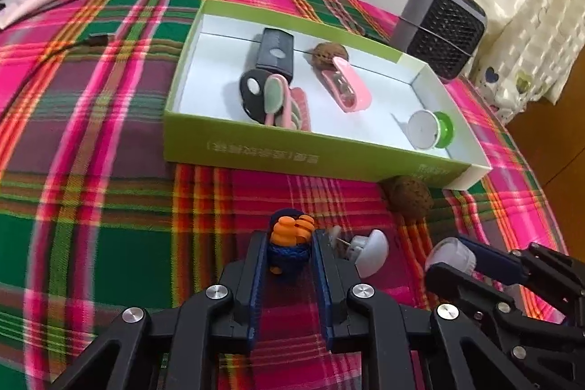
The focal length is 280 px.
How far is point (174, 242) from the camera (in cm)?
11.5
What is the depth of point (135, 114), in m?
0.147
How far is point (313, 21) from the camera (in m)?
0.221
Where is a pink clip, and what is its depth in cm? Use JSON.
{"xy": [345, 85], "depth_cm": 20.8}
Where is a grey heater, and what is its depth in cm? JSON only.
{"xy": [438, 4], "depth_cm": 24.2}
